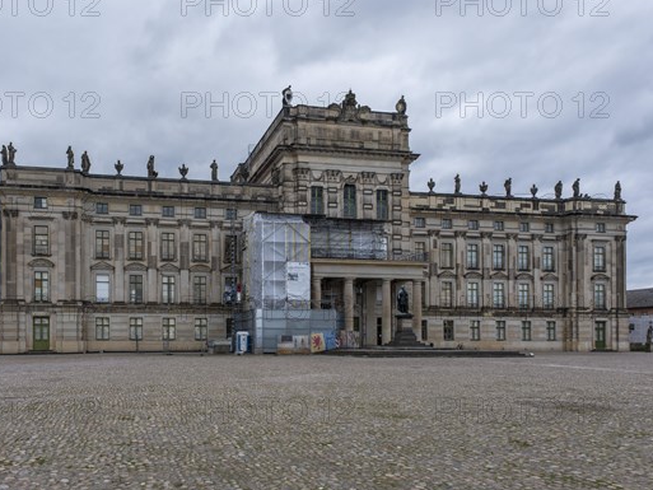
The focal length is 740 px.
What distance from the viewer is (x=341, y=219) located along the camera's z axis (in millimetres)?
59895

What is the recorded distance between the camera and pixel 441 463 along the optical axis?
34.1 ft

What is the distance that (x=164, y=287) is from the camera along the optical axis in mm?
60097

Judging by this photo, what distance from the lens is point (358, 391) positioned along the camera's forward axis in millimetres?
20254

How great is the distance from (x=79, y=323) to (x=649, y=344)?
5597 centimetres

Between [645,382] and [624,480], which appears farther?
[645,382]

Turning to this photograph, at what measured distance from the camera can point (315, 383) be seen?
907 inches

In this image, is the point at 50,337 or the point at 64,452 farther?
the point at 50,337

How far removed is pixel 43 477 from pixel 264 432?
14.3 feet

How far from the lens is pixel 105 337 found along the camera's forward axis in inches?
2289

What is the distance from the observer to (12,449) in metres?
11.1

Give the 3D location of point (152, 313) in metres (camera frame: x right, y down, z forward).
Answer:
(-14.15, 5.58, 59.30)

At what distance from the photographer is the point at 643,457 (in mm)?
11226

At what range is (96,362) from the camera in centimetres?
3928

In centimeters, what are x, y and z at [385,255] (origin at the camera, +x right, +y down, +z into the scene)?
(485, 84, 6123)

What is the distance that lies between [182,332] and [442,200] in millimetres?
27315

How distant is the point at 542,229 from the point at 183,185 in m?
34.8

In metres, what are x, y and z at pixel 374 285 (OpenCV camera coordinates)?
(3.94, 3.32, 60.12)

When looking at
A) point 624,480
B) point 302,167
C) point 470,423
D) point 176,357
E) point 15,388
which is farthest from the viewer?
point 302,167

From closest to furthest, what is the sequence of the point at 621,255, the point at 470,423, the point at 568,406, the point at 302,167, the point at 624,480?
the point at 624,480, the point at 470,423, the point at 568,406, the point at 302,167, the point at 621,255

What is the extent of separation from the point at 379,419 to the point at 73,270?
47.3 metres

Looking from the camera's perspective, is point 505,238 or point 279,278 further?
point 505,238

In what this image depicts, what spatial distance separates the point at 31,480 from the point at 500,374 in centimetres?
2137
